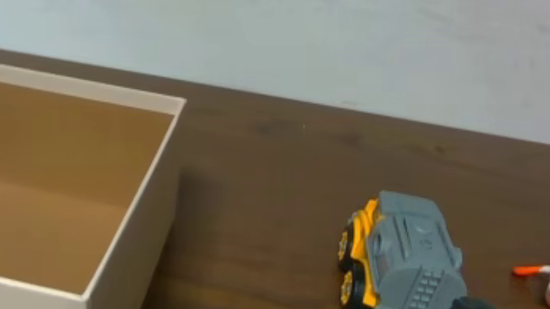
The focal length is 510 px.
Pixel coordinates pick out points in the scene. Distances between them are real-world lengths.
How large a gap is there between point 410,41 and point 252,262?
0.322m

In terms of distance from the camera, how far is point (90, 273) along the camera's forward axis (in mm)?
317

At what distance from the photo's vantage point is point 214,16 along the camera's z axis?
1.827 ft

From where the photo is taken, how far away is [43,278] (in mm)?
305

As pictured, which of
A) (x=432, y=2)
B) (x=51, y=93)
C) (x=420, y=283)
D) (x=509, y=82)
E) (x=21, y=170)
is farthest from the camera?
(x=509, y=82)

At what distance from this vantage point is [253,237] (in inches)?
15.15

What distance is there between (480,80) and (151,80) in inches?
14.24

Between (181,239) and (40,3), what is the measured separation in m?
0.367

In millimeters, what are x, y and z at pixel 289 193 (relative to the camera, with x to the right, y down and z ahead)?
(11, 33, 443)

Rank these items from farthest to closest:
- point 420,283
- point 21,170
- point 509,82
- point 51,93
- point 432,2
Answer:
point 509,82
point 432,2
point 21,170
point 51,93
point 420,283

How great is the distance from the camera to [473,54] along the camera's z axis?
566 millimetres

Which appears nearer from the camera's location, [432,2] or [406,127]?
[432,2]

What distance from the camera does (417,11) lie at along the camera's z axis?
54.7 cm

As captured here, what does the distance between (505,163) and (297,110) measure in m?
0.220

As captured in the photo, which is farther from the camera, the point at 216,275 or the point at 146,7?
the point at 146,7

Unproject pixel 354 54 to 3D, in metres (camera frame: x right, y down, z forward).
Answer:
(0.084, -0.110, 0.571)

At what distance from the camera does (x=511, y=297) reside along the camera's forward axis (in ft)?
1.268

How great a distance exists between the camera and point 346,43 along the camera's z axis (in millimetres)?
565

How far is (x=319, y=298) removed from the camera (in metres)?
0.345

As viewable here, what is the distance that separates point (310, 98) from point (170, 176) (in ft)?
1.015

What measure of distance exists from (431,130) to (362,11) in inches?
6.19

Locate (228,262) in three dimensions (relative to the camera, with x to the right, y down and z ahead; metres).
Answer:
(-0.033, 0.075, 0.356)

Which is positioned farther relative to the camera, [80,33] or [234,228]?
[80,33]
